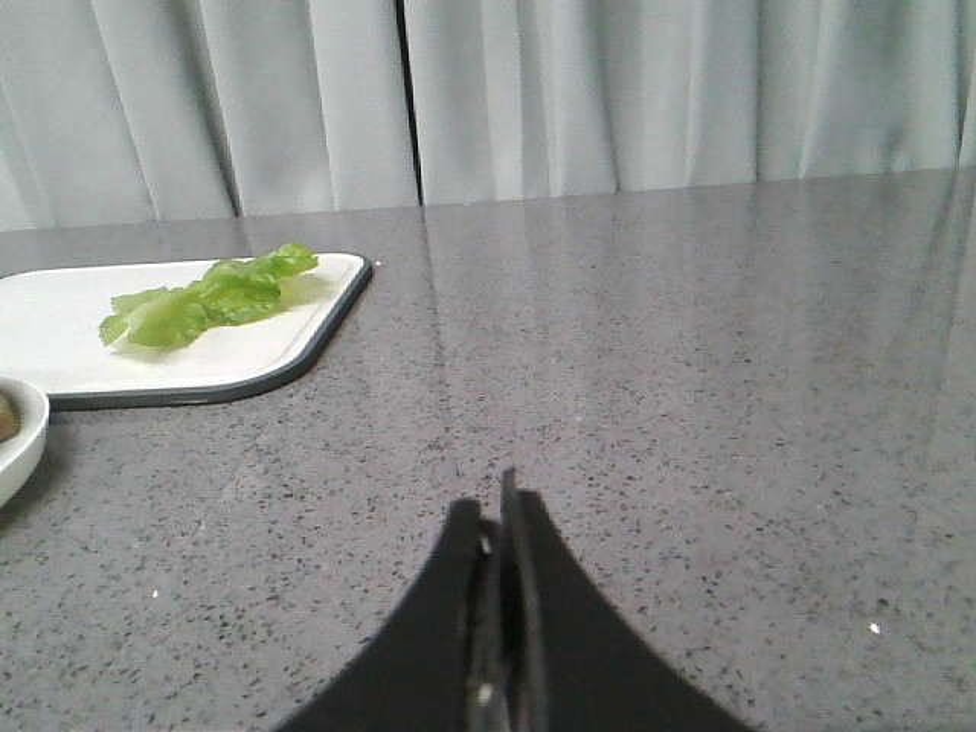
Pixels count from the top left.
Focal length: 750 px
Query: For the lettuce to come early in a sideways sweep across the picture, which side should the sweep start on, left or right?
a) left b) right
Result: a
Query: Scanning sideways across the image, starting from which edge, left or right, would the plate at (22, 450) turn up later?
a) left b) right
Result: b
